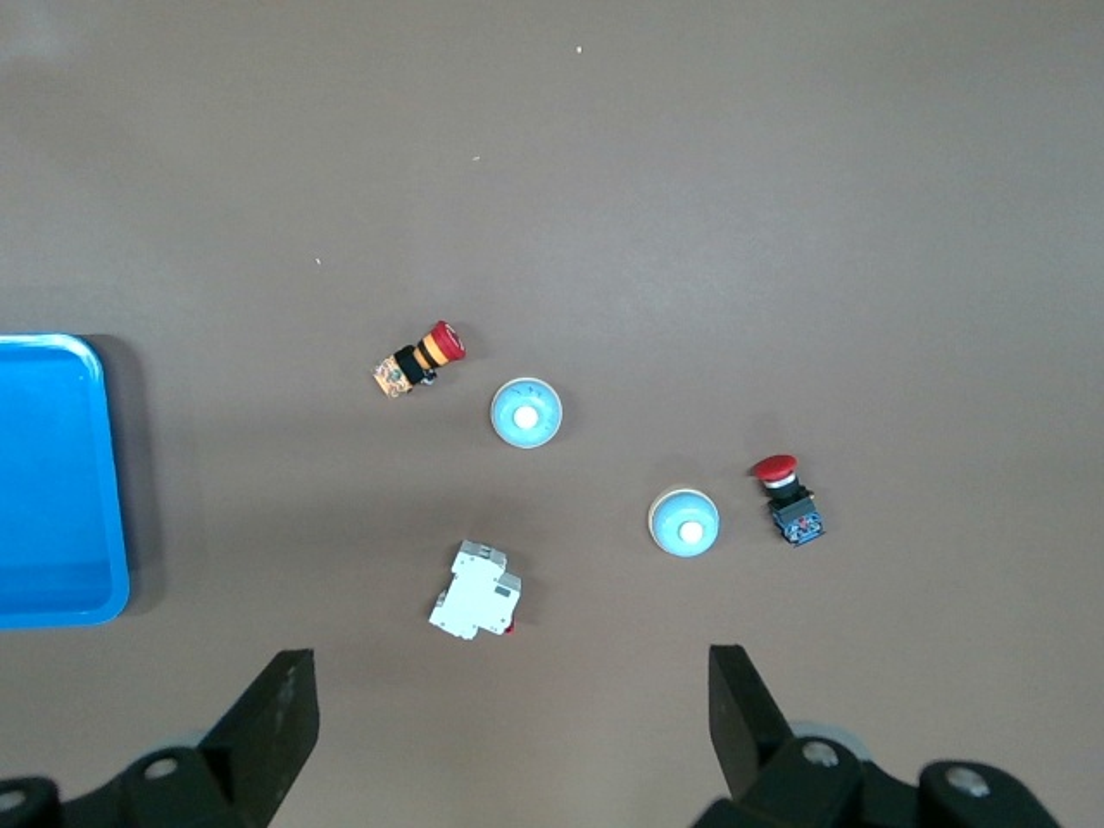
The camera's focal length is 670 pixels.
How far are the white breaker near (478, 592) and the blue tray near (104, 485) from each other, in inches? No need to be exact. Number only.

13

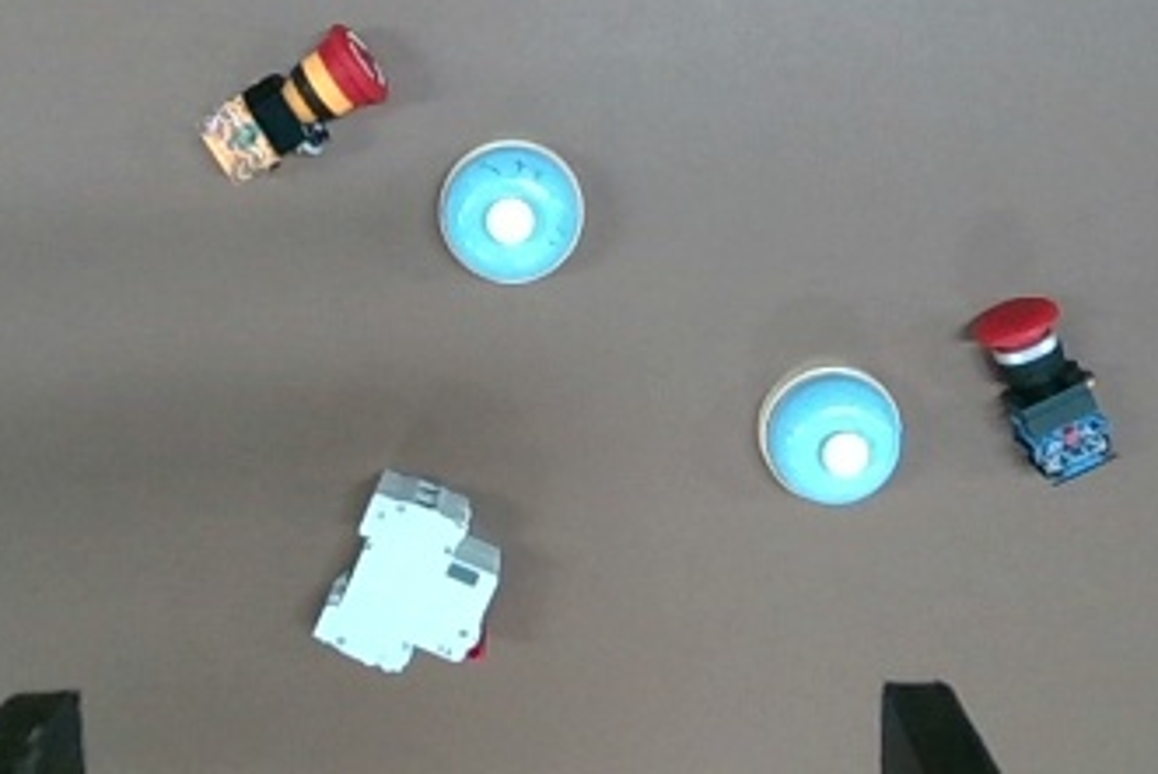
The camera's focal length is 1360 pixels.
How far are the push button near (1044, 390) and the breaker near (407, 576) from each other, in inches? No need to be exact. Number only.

12

